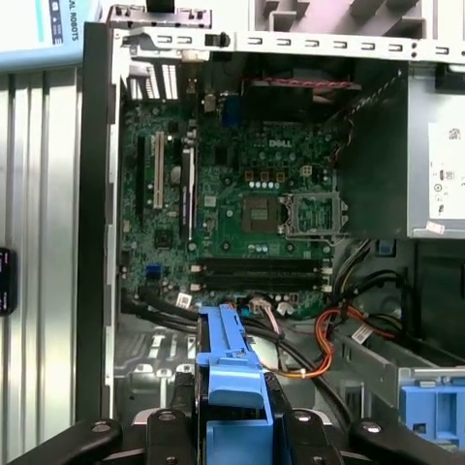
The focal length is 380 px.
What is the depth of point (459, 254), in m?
0.383
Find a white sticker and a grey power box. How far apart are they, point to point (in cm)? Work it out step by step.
White sticker: at (453, 142), depth: about 31.1 cm
Grey power box: at (419, 164), depth: about 31.0 cm
Gap across the image: about 3.4 cm
Depth gap = 31.1 - 31.0 = 0.1 cm
Total distance = sqrt(gap across the image^2 + depth gap^2) = sqrt(3.4^2 + 0.1^2) = 3.4 cm
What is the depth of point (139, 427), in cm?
11.3
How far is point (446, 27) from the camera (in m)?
0.476
